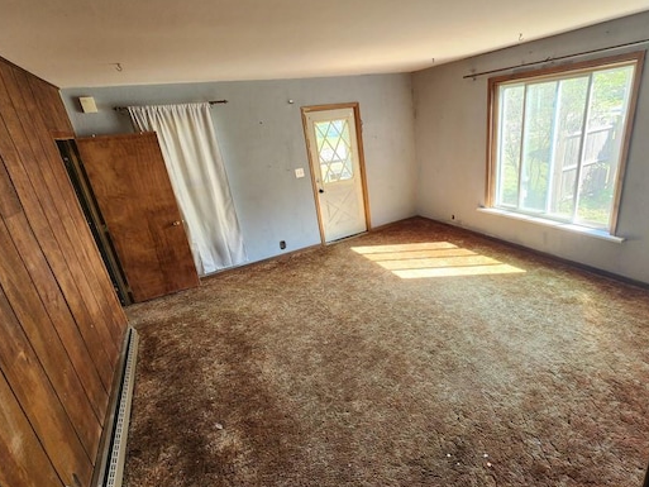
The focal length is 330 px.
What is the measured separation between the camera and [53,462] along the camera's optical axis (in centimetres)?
138

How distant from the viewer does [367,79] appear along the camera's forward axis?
15.1 feet

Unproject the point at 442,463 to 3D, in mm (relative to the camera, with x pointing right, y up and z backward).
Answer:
(609, -1127, -1660)

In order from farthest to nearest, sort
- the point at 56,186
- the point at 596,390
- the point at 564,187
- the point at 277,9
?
the point at 564,187, the point at 56,186, the point at 596,390, the point at 277,9

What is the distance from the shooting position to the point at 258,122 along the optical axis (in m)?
4.16

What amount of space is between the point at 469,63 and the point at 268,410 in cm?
421

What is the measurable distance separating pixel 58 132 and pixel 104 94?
2.82ft

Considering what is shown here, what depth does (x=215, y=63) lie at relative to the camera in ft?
9.18

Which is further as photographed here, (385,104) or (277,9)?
(385,104)

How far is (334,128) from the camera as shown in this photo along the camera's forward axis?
463cm

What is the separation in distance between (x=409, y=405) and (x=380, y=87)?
4241mm

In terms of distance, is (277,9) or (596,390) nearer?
(277,9)

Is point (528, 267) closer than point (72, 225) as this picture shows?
No

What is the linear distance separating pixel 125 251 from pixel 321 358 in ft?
8.14

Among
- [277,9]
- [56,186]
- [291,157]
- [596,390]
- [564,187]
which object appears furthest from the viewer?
[291,157]

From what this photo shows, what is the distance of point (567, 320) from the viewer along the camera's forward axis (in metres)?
2.53

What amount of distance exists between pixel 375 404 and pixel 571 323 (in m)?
1.75

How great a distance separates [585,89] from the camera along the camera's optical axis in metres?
2.86

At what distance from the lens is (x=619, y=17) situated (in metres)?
2.42

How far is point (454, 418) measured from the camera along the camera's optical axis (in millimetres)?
1888

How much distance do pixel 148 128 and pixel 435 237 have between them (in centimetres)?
375

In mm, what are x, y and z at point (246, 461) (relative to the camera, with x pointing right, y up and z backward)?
(-417, -1185, -1855)

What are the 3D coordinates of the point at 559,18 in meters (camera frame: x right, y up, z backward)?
(1.72, 1.64, -2.26)
